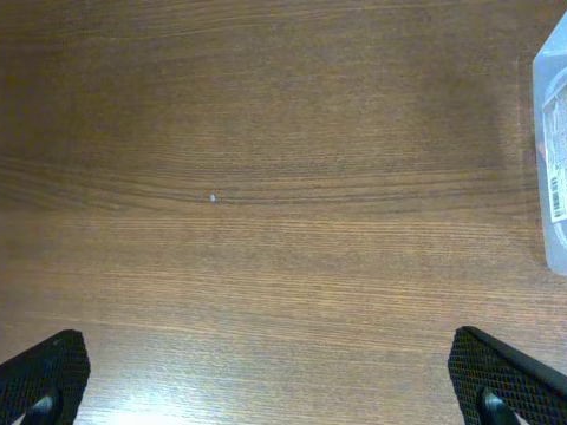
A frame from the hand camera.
Question: Depth estimate for the point at (366, 195), please.
(a) 88 mm
(b) 310 mm
(c) 581 mm
(d) 165 mm
Answer: (b)

Question: Which is farther away in this picture, the point at (358, 279) or the point at (41, 273)?
(a) the point at (358, 279)
(b) the point at (41, 273)
Answer: (b)

Question: Is the point at (549, 359) further back in the scene than the point at (167, 31)?
(a) Yes
(b) No
Answer: (b)

